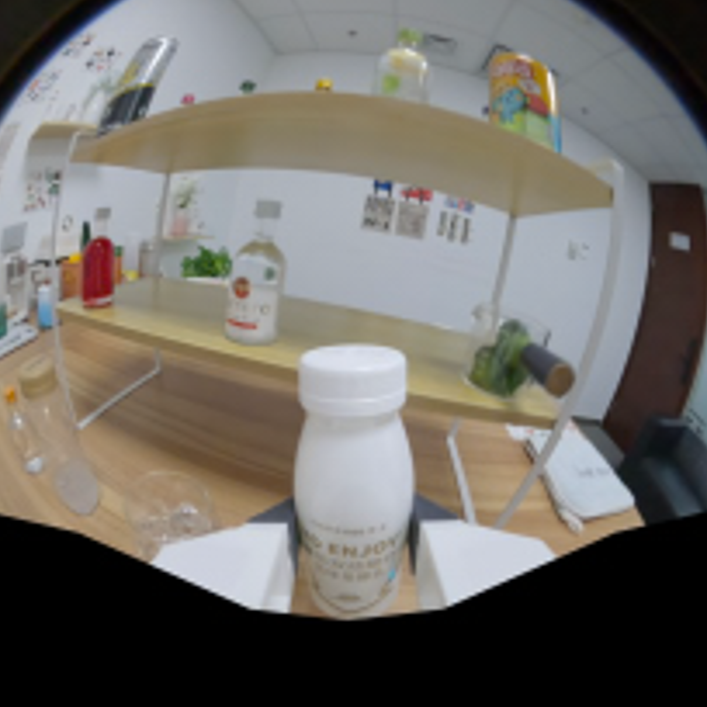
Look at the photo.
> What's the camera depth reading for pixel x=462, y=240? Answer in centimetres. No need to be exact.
183
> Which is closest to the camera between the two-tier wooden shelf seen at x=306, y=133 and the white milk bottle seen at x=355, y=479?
white milk bottle
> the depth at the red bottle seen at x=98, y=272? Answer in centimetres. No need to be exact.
20
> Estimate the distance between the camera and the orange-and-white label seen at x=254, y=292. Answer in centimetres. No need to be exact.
18
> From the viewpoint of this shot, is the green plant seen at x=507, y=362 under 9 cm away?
No
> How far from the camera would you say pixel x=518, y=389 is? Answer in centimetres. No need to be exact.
19
